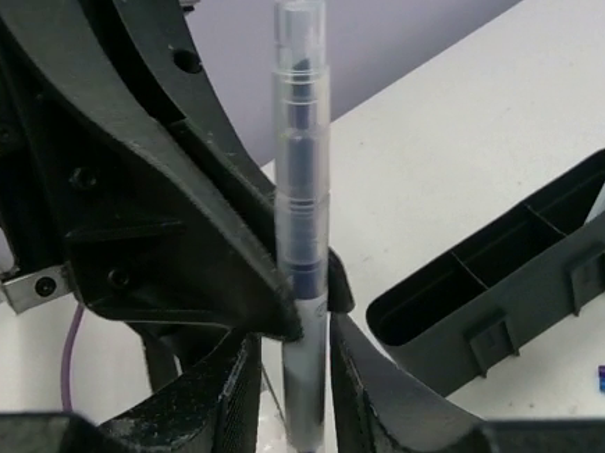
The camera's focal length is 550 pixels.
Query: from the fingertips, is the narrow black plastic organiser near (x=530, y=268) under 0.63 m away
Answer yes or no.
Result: yes
